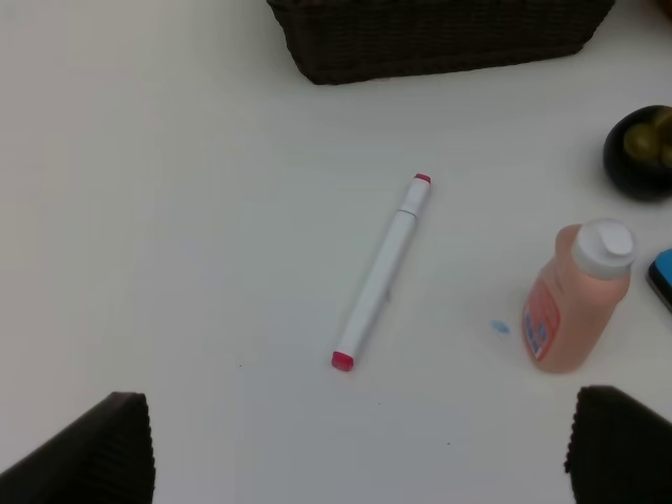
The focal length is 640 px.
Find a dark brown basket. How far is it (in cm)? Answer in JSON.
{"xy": [441, 47], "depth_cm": 47.7}
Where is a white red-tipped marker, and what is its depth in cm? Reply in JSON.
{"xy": [384, 273], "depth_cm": 39.4}
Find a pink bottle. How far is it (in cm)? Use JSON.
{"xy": [571, 305], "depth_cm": 32.0}
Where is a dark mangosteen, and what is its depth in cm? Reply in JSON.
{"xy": [641, 150], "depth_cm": 41.2}
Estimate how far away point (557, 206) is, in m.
0.43
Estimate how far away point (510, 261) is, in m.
0.41
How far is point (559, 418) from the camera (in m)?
0.35
